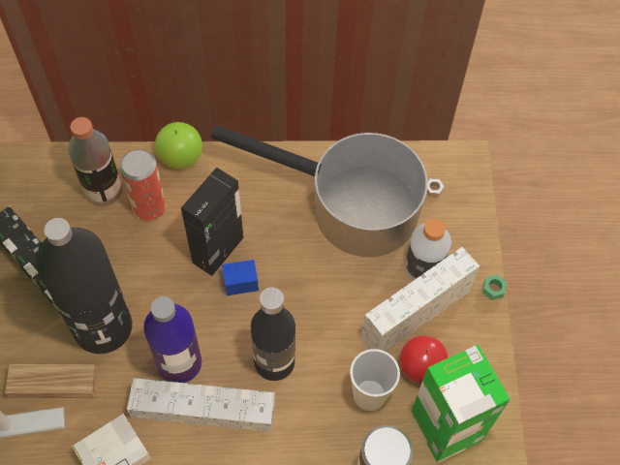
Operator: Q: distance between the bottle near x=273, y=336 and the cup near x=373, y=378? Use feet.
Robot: 0.7
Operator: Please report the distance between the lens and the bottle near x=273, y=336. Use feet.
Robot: 4.1
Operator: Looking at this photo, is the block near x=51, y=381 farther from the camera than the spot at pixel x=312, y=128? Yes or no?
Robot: no
